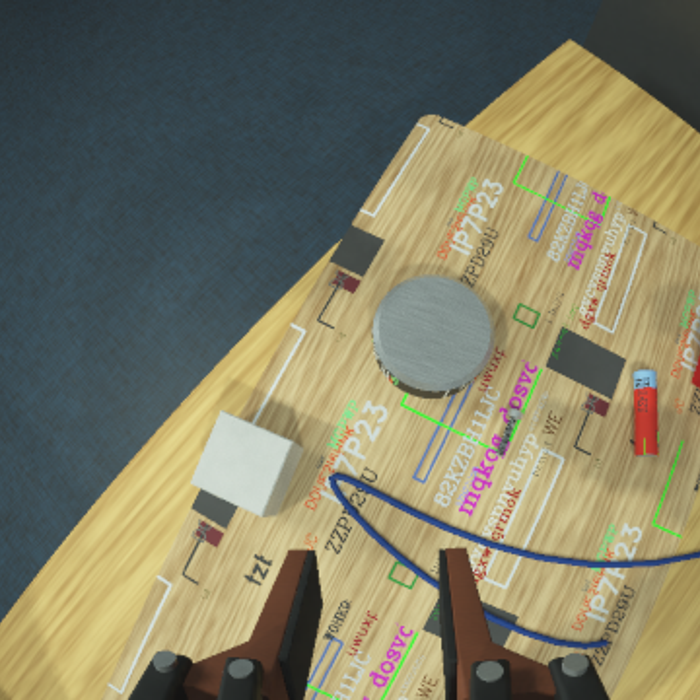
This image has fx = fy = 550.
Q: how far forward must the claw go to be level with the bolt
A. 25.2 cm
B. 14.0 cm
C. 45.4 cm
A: A
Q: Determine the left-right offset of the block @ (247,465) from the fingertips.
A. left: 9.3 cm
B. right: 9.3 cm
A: A
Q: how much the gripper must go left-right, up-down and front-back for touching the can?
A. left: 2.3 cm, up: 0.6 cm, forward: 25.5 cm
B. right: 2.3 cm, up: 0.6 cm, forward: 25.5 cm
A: B
